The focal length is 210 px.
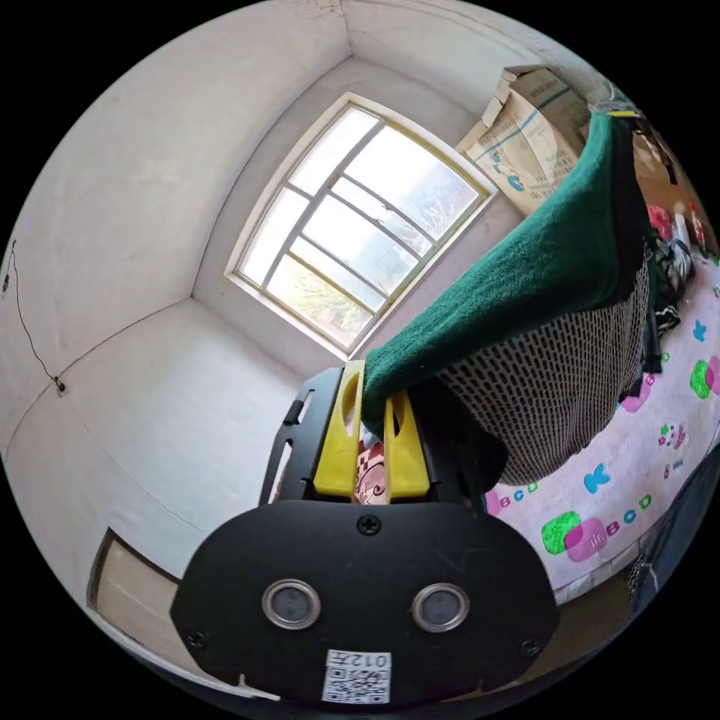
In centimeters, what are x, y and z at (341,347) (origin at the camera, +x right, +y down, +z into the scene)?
(-28.8, -25.1, 271.3)

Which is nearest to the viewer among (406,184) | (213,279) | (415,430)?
(415,430)

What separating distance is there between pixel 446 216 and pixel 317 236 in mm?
1407

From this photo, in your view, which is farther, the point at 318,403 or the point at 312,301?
the point at 312,301

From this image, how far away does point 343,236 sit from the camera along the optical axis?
2023mm

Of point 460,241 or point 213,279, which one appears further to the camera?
point 213,279

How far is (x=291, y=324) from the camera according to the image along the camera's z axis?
2446 mm

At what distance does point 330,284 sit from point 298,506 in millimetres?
2501

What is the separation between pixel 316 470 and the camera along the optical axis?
0.221 feet

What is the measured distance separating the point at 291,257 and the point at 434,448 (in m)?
2.608

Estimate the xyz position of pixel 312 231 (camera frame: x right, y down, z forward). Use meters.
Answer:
(-0.565, -1.485, 2.003)

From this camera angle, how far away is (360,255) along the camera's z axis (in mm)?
2121

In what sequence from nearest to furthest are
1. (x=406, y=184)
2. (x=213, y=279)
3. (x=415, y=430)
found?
1. (x=415, y=430)
2. (x=406, y=184)
3. (x=213, y=279)

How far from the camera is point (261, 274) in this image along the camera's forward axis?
2.304m

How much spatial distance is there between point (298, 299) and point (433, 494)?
268.4 cm

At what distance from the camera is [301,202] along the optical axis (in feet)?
5.951

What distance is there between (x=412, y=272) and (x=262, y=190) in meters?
1.841

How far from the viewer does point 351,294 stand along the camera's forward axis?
236.1cm

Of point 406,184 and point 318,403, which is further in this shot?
point 406,184

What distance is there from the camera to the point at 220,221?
1.745 m

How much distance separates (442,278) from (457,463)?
222.0cm

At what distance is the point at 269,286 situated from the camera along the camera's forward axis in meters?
2.381

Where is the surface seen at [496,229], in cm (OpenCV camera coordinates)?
(130.5, -134.9, 156.1)
